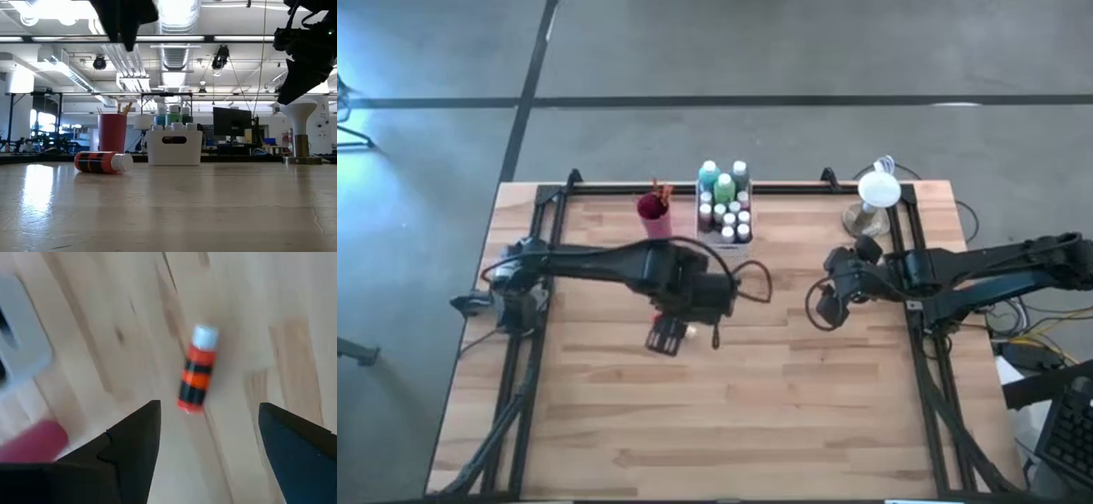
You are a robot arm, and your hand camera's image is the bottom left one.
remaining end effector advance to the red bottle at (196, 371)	16.2 cm.
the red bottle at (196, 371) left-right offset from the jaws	Left: 0.2 cm.
